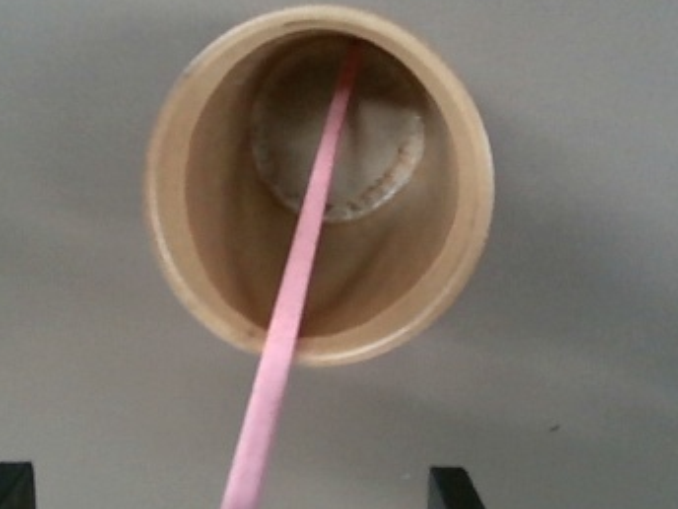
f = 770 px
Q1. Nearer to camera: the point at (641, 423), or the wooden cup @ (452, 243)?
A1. The wooden cup @ (452, 243).

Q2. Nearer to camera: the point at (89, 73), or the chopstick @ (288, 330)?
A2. The chopstick @ (288, 330).

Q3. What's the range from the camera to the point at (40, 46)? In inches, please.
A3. 11.3 in.

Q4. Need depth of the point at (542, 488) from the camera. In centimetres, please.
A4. 32.9 cm.

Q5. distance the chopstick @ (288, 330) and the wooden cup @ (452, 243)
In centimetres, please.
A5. 4.3 cm.

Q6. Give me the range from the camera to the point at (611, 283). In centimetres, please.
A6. 30.5 cm.

